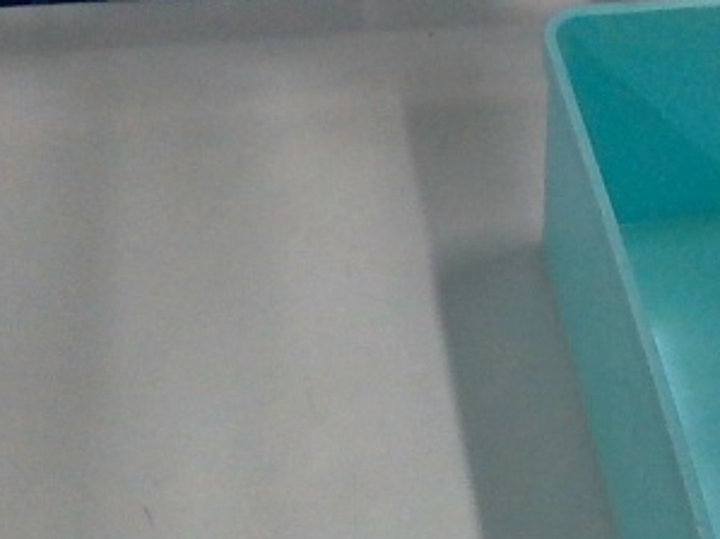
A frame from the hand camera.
### What depth would a depth sensor at the camera report for the point at (663, 104)? Reply in plain English.
Roughly 32.2 cm from the viewpoint.

### How far do you reckon the point at (136, 513) is from the point at (408, 374)? Reply in plain English.
roughly 9.8 cm

### camera to the point at (393, 83) longer than camera to the point at (136, 513)? Reply YES or NO.
YES

### depth check: the point at (225, 501) vs the point at (403, 208), which is farther
Reply in plain English.
The point at (403, 208) sits farther back.

### Distance of the point at (408, 374) from the lens? Reply in plain English.
Estimated at 33.3 cm.

### Say the depth of the point at (239, 528). Reply in plain English.
30.3 cm.

### Using depth, how far is the point at (393, 83) from the point at (239, 528)? Reply in plain English.
Best guess: 21.1 cm.

### Please determine how far apart the point at (403, 208) and the point at (225, 501) are. Reply in plain English.
13.5 cm

